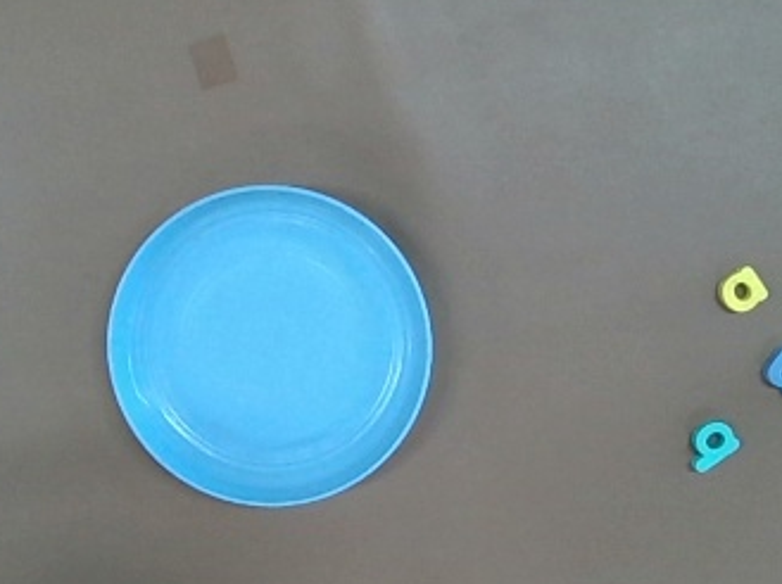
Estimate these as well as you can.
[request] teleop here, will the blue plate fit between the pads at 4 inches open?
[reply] Nope.
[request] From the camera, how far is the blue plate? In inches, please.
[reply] 22.8 inches.
